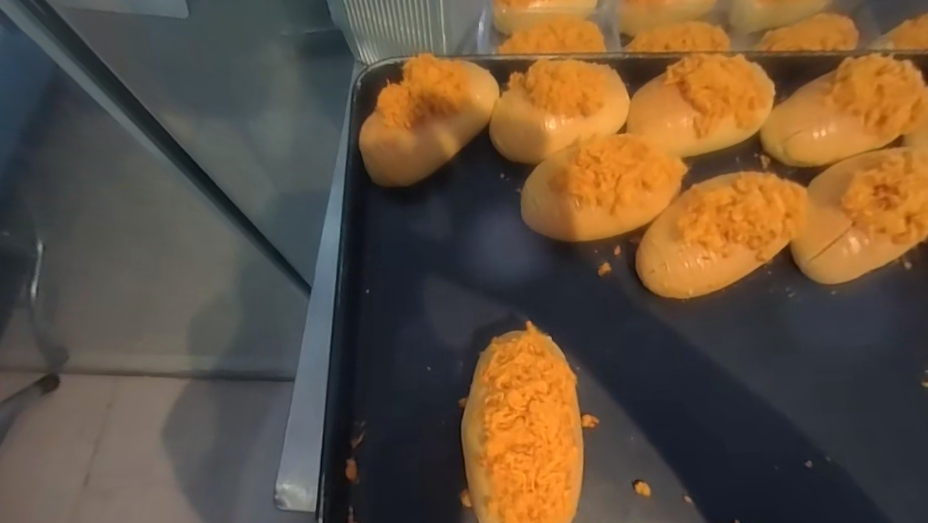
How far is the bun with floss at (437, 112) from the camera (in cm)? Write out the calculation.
Endpoints: (476, 64), (373, 182)
Physical size ≈ 12.4 cm
Size in the image = √((476 - 373)² + (182 - 64)²) = 157 px
Focal length ≈ 460 px
Distance = focal length · physical size / size in the image = 460 · 12.4 / 157 = 36.3 cm
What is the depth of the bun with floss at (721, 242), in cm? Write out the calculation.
Endpoints: (643, 285), (799, 184)
Physical size ≈ 13.7 cm
Size in the image = √((799 - 643)² + (285 - 184)²) = 186 px
Distance = focal length · physical size / size in the image = 460 · 13.7 / 186 = 33.9 cm
